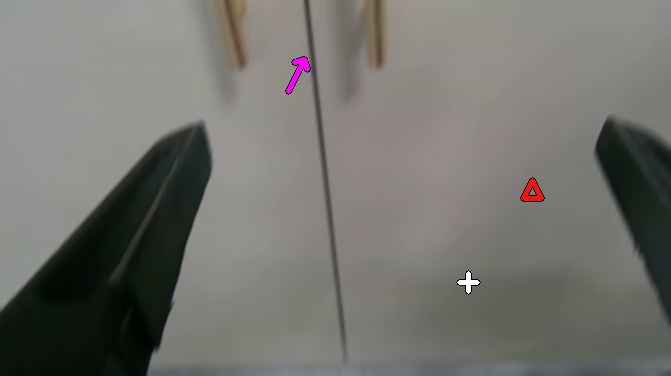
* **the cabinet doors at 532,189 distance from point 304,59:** 20.5 cm
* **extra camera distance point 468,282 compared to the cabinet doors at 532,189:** 9.9 cm
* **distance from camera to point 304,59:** 30.7 cm
